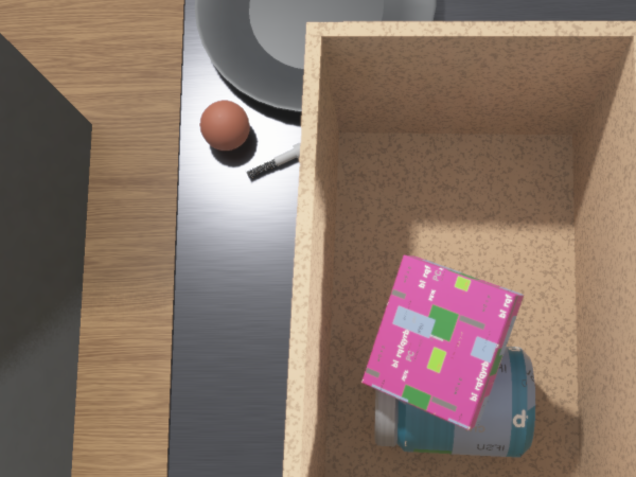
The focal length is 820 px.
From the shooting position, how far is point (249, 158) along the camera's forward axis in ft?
2.166

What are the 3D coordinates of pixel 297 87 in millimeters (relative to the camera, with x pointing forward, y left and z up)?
(657, 17, 121)

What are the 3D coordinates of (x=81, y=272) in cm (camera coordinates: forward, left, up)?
(131.0, 38.0, -5.5)

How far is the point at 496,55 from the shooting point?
1.667ft

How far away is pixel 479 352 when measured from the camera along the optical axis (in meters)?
0.487

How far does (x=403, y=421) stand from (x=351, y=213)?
0.177 metres

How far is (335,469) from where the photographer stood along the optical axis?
1.962ft

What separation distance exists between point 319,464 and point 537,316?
197 mm

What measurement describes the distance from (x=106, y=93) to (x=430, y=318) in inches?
40.38

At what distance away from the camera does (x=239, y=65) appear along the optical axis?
26.10 inches

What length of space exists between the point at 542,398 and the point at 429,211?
0.530 ft

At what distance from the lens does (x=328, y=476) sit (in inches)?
23.52

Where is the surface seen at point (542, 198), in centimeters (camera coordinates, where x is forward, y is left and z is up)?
(62.9, -17.2, 3.0)

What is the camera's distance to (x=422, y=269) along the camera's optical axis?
506 millimetres

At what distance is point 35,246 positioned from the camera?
3.751 ft

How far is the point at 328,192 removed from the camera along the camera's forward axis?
566 mm

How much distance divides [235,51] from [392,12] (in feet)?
0.432
